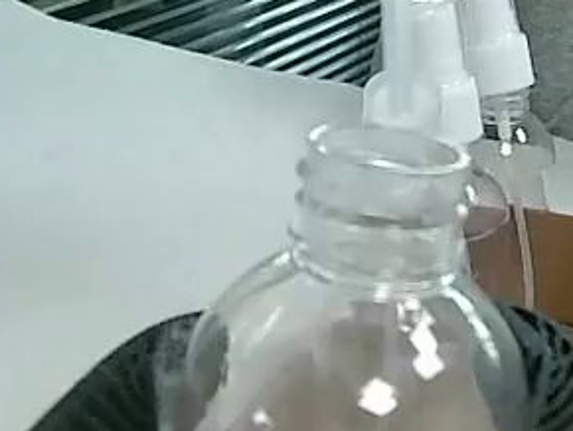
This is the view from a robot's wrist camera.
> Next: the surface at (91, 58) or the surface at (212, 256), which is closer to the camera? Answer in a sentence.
Between the surface at (91, 58) and the surface at (212, 256), the one that comes first in depth is the surface at (212, 256).
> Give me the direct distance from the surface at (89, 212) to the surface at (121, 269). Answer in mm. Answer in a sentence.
The surface at (89, 212) and the surface at (121, 269) sit about 65 mm from each other.
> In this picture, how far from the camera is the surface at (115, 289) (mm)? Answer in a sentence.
The depth at the surface at (115, 289) is 457 mm.
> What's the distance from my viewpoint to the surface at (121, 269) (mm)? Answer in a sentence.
The range from the camera to the surface at (121, 269) is 471 mm.
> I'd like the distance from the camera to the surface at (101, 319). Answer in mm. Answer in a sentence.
Seen from the camera, the surface at (101, 319) lies at a depth of 435 mm.
